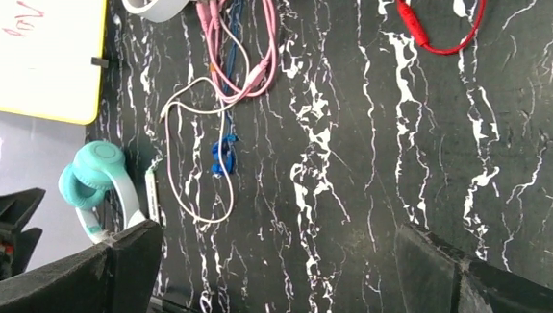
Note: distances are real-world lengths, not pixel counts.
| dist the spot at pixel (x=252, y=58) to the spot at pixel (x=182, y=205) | 23.3 centimeters |
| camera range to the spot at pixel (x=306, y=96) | 44.1 centimeters |
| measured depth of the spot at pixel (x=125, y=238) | 12.2 centimeters |
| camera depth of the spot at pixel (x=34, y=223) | 81.4 centimeters |
